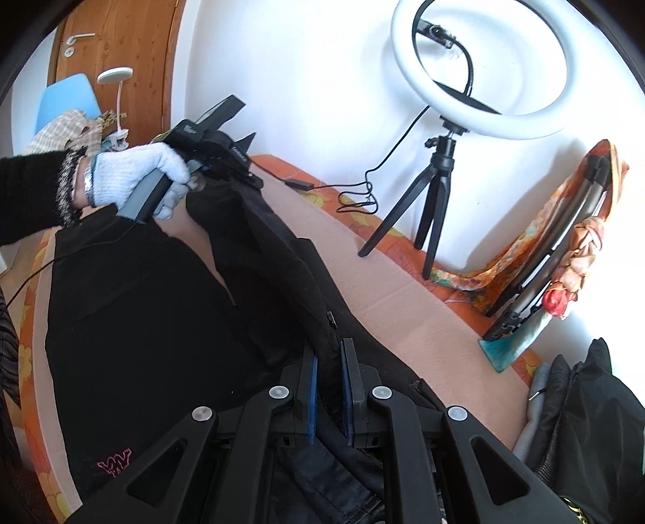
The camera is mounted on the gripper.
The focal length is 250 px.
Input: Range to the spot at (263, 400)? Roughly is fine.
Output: approx. 7 cm
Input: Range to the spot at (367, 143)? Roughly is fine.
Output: approx. 41 cm
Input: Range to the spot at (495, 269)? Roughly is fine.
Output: approx. 28 cm
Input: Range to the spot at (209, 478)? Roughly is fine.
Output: approx. 5 cm
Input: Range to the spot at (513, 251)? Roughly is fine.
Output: approx. 26 cm
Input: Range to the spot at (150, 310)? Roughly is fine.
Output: approx. 21 cm
